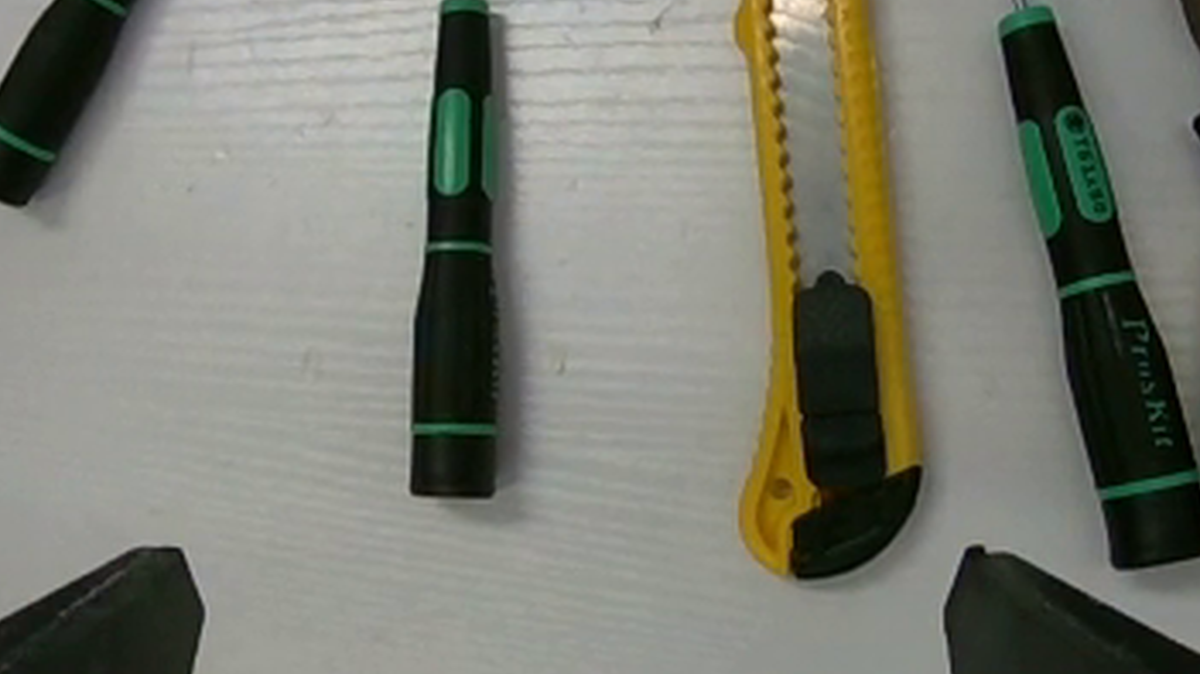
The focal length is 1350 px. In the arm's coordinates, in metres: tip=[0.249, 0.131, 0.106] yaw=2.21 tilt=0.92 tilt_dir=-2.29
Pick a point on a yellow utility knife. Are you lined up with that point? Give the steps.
Yellow utility knife: pixel (822, 261)
Spot straight below the gripper: (727, 523)
Error right in the image ≈ 0.018 m
Error up in the image ≈ 0.048 m
Image right, in the arm's axes = (cos(yaw), sin(yaw)) = (cos(2.21), sin(2.21)) = (-0.597, 0.803)
Image up, in the arm's axes = (-sin(yaw), cos(yaw)) = (-0.803, -0.597)
Move = error right × image right + error up × image up = 0.018 × (-0.597, 0.803) + 0.048 × (-0.803, -0.597) = (-0.049, -0.014) m
Goal = tip + move = (0.249, 0.131) + (-0.049, -0.014) = (0.200, 0.117) m
Distance to move = √((-0.049)² + (-0.014)²) = 0.051 m
Lined up (within 0.02 m)? 0.051 ≥ 0.02, so no
